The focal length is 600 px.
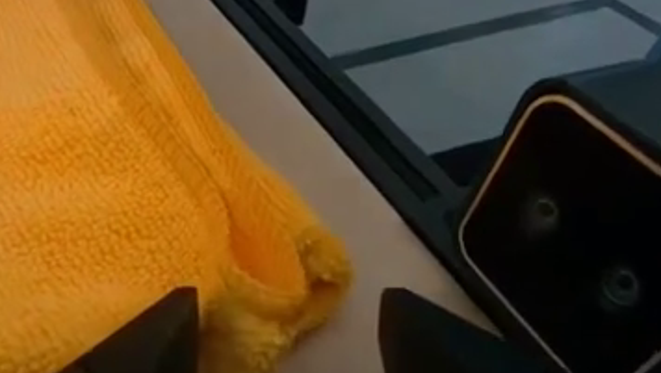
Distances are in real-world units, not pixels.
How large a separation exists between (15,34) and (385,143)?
104 mm

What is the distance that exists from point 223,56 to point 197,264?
10.8 cm

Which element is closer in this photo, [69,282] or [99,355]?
[99,355]

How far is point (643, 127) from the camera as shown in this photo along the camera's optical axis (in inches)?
3.92

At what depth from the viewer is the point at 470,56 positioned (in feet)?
5.688

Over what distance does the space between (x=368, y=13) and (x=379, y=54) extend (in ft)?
0.715

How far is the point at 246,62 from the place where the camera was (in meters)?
0.198

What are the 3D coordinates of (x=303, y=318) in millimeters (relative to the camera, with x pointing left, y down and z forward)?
(6, 27, 123)

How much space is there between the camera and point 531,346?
12.5 centimetres

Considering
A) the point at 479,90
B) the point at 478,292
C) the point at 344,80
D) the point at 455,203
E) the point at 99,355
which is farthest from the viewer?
the point at 479,90

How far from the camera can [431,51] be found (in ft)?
5.685

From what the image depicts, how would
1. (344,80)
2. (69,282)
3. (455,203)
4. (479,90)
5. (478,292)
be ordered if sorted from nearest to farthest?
(69,282)
(478,292)
(455,203)
(344,80)
(479,90)

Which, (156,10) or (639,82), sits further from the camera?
(156,10)

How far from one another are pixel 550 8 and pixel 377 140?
6.604ft

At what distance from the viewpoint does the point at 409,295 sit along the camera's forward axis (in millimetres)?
102

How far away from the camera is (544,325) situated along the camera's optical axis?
0.390 feet

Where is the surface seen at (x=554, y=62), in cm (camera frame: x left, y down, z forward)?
(-60.6, -34.0, 177.1)

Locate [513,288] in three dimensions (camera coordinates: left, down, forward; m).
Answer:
(-0.035, 0.020, 0.123)

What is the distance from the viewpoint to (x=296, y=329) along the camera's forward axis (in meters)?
0.122

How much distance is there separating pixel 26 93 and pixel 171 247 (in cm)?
5.6

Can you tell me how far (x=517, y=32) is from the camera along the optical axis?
1868 mm

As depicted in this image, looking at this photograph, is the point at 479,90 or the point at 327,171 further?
the point at 479,90
